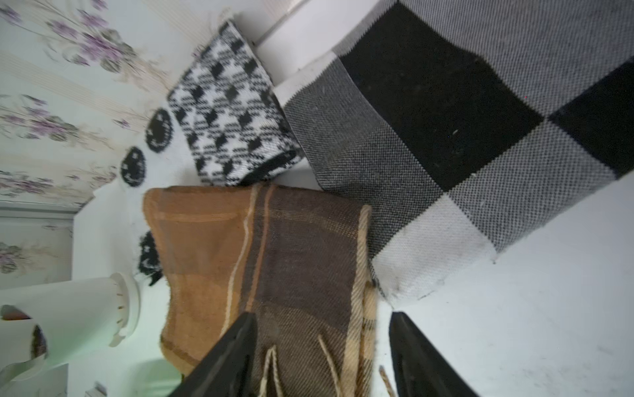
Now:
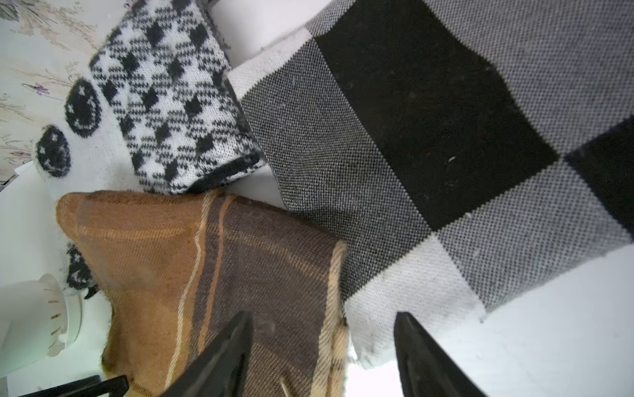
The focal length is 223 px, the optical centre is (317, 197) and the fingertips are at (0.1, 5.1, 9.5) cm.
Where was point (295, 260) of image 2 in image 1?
[329, 223]
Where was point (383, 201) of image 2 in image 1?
[401, 173]
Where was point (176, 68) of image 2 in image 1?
[232, 92]
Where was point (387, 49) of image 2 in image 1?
[396, 58]
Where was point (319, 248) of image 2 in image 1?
[349, 211]
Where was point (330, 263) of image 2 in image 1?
[359, 221]
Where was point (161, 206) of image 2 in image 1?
[220, 194]
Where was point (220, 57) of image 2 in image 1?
[266, 80]
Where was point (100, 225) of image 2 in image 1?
[174, 211]
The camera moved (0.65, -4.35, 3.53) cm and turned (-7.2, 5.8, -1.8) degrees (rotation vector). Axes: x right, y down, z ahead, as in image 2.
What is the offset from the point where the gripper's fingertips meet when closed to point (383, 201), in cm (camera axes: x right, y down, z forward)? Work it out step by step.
Match in image 1: (401, 173)
Lens distortion: small
Corrected for the turn = (401, 173) rotated by (7.2, -5.8, 1.8) degrees = (379, 148)
Shift in y = 148 - 201 = -53 px
Pixels from centre = 148 - 197 = -49 px
Depth = (focal length * move down - pixels from centre * move ahead) / shift = (223 * (-4.35) - (-49) * 3.53) / (-53) = (-970.05 - (-172.97)) / (-53) = -797.08 / (-53) = 15.0 cm
Right of the camera = (x - centre x) * depth / focal length = (383 - 317) * 15.0 / 223 = 4.4 cm
Down from the camera = (y - centre y) * depth / focal length = (201 - 197) * 15.0 / 223 = 0.3 cm
From the fingertips = (right, down, depth) - fingertips = (4.4, 0.3, 15.0) - (0.1, 5.1, 9.5) = (4.3, -4.8, 5.5) cm
Would the fingertips close on that exact spot? no
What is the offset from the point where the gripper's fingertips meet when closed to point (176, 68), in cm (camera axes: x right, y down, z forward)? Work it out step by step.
Match in image 1: (232, 92)
Lens distortion: small
Corrected for the turn = (232, 92) rotated by (7.2, -5.8, 1.8) degrees = (202, 46)
Shift in x = 202 - 176 = 26 px
Pixels from centre = 202 - 317 = -115 px
Depth = (focal length * move right - pixels from centre * move ahead) / shift = (223 * 0.65 - (-115) * 3.53) / 26 = (144.95 - (-405.95)) / 26 = 550.9 / 26 = 21.2 cm
Right of the camera: about -13.5 cm
Down from the camera: about -11.5 cm
From the fingertips = (right, down, depth) - fingertips = (-13.5, -11.5, 21.2) - (0.1, 5.1, 9.5) = (-13.6, -16.6, 11.7) cm
Would the fingertips close on that exact spot? no
